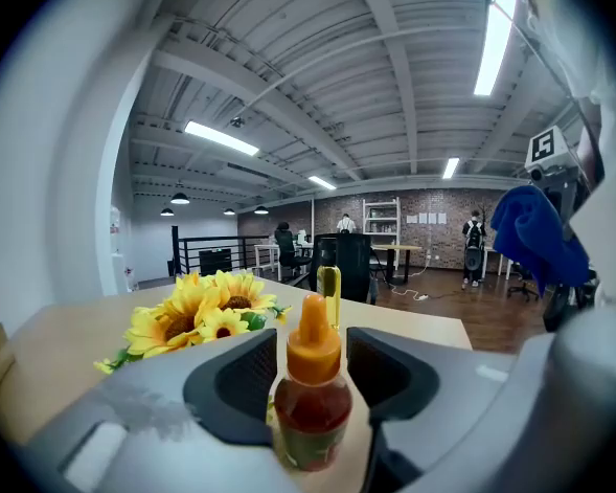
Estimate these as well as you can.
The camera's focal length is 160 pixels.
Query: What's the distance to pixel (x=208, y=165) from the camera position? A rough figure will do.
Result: roughly 3.3 meters
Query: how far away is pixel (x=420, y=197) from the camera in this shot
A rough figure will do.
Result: roughly 3.6 meters
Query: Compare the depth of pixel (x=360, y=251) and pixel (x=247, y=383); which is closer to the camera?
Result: pixel (x=247, y=383)
